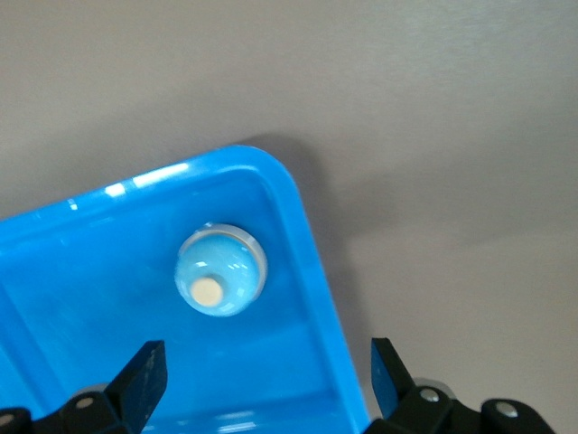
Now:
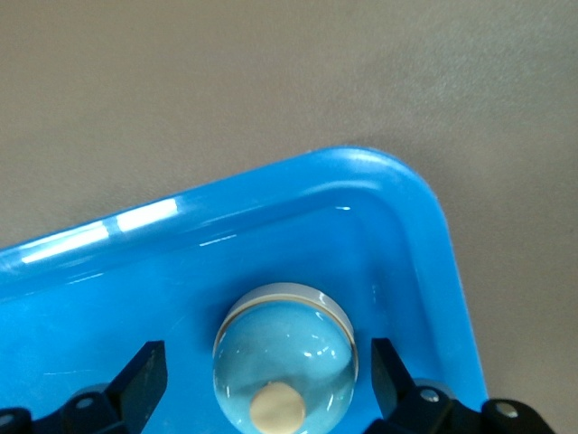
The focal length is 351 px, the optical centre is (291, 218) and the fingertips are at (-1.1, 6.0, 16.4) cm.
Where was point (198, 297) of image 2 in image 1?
[170, 232]
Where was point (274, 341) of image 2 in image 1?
[209, 256]
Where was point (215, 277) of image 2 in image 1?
[180, 220]
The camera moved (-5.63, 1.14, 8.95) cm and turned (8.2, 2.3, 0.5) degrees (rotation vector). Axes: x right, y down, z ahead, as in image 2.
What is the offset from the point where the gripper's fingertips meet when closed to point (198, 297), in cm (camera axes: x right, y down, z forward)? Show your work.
In image 1: (170, 232)
Lens distortion: small
Corrected for the turn = (170, 232) rotated by (-8.2, -2.3, -0.5) degrees = (152, 285)
Disparity in x = 152 − 198 = -46 px
Pixels from centre = 152 − 291 = -139 px
Depth = (focal length × move right − pixels from centre × move ahead) ÷ disparity = (351 × (-5.63) − (-139) × 8.95) ÷ (-46) = (-1976.13 − (-1244.05)) ÷ (-46) = -732.08 ÷ (-46) = 15.9 cm
Right of the camera = (x − centre x) × depth ÷ focal length = (198 − 291) × 15.9 ÷ 351 = -4.2 cm
Down from the camera = (y − centre y) × depth ÷ focal length = (297 − 218) × 15.9 ÷ 351 = 3.6 cm
From the fingertips = (right, down, depth) − fingertips = (-4.2, 3.6, 15.9) − (-1.1, 6.0, 16.4) = (-3.1, -2.4, -0.5) cm
Between the fingers? no
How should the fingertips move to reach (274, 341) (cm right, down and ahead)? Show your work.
In image 1: (209, 256)
Lens distortion: small
Corrected for the turn = (209, 256) rotated by (-8.2, -2.3, -0.5) degrees = (192, 309)
Disparity in x = 192 − 274 = -82 px
Pixels from centre = 192 − 291 = -99 px
Depth = (focal length × move right − pixels from centre × move ahead) ÷ disparity = (351 × (-5.63) − (-99) × 8.95) ÷ (-82) = (-1976.13 − (-886.05)) ÷ (-82) = -1090.08 ÷ (-82) = 13.3 cm
Right of the camera = (x − centre x) × depth ÷ focal length = (274 − 291) × 13.3 ÷ 351 = -0.6 cm
Down from the camera = (y − centre y) × depth ÷ focal length = (341 − 218) × 13.3 ÷ 351 = 4.7 cm
From the fingertips = (right, down, depth) − fingertips = (-0.6, 4.7, 13.3) − (-1.1, 6.0, 16.4) = (0.5, -1.3, -3.1) cm
Between the fingers? maybe
